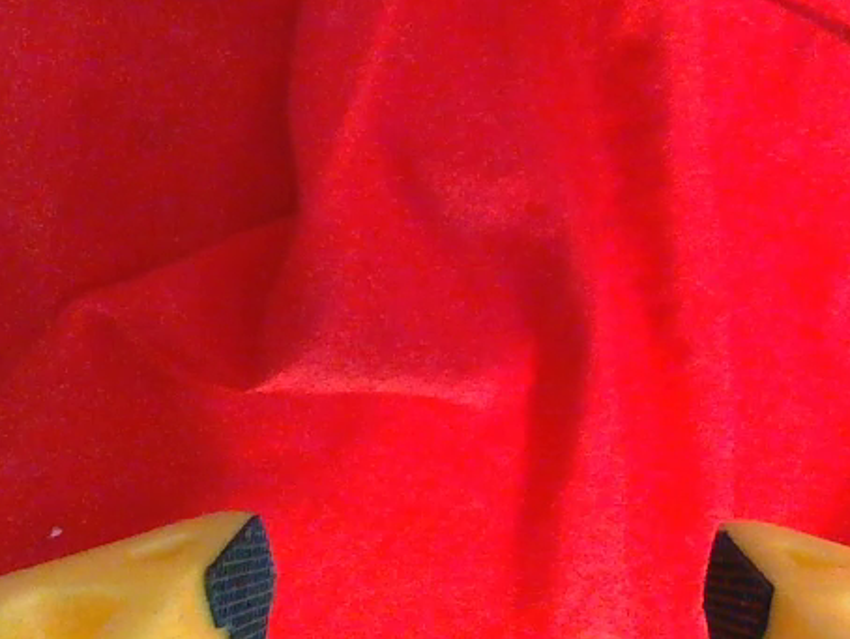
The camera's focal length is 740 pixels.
Query: With a tolerance of 2 in, is the gripper pointed at the red cloth at 491,208?
Result: yes
